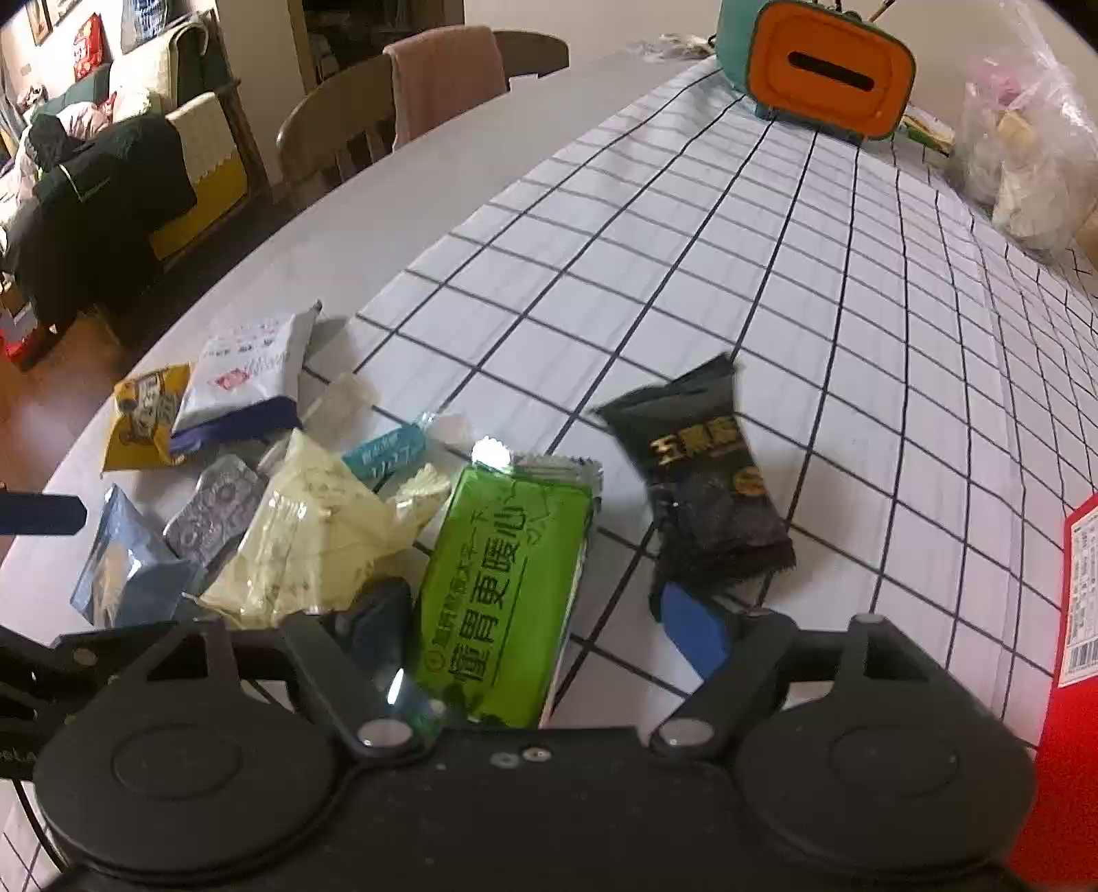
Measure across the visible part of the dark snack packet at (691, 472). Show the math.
True size: about 6.7 cm
Opposite edges: (663, 385), (728, 582)
Size in pixels = sqrt((728 - 663)^2 + (582 - 385)^2) = 207 px
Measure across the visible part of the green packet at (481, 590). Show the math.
True size: about 4.4 cm
Opposite edges: (424, 577), (569, 612)
Size in pixels = sqrt((569 - 424)^2 + (612 - 577)^2) = 149 px
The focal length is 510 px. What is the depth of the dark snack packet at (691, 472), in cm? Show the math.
Distance from the camera = focal length * true size / size in pixels = 510 * 6.7 / 207 = 16.5 cm
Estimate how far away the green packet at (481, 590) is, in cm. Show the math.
Distance from the camera = focal length * true size / size in pixels = 510 * 4.4 / 149 = 15.1 cm
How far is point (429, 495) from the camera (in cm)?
15.3
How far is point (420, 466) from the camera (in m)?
0.191
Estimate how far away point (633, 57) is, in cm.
49.5
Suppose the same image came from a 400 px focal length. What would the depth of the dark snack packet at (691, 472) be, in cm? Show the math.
Distance from the camera = focal length * true size / size in pixels = 400 * 6.7 / 207 = 12.9 cm
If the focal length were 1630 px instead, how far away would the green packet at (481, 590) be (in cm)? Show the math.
Distance from the camera = focal length * true size / size in pixels = 1630 * 4.4 / 149 = 48.1 cm
